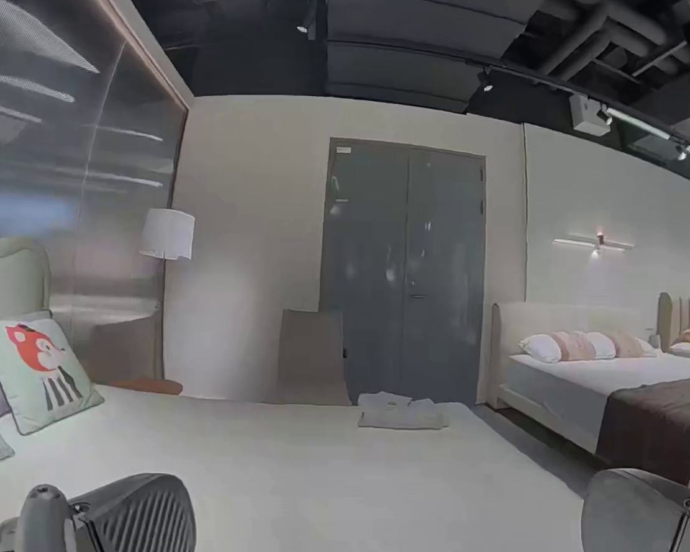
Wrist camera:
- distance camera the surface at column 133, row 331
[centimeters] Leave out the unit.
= 231.2
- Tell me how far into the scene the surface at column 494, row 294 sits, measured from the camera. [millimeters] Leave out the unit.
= 2990
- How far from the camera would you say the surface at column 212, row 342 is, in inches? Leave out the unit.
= 111.2
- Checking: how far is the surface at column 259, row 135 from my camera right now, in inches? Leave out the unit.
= 118.2
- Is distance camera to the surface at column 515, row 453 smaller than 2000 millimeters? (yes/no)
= Yes.
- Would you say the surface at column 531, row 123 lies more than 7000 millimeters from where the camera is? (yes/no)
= No.
